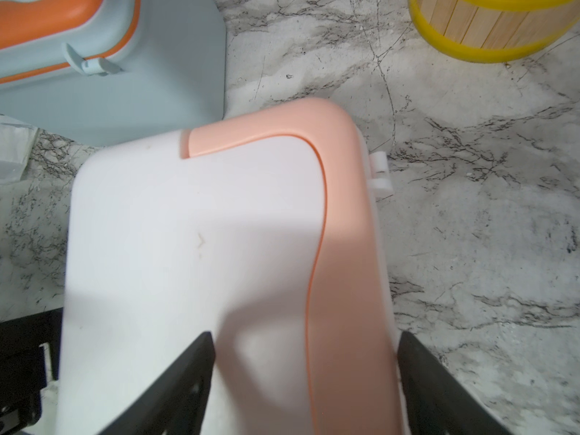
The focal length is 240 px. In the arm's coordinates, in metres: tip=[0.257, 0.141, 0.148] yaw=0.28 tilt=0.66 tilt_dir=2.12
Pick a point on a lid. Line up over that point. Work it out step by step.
Lid: pixel (19, 52)
Spot straight below the gripper: (338, 294)
Gap right in the picture: about -0.210 m
Gap up in the picture: about 0.164 m
Picture right, in the arm's axes = (cos(yaw), sin(yaw)) = (cos(0.28), sin(0.28)) = (0.961, 0.276)
Picture up, in the arm's axes = (-sin(yaw), cos(yaw)) = (-0.276, 0.961)
Move = gap right * picture right + gap up * picture up = -0.210 * (0.961, 0.276) + 0.164 * (-0.276, 0.961) = (-0.247, 0.100) m
Goal = tip + move = (0.257, 0.141) + (-0.247, 0.100) = (0.010, 0.241) m
Distance to move = sqrt((-0.247)^2 + 0.100^2) = 0.266 m
Lined up to begin with (within 0.02 m)? 0.266 >= 0.02, so no
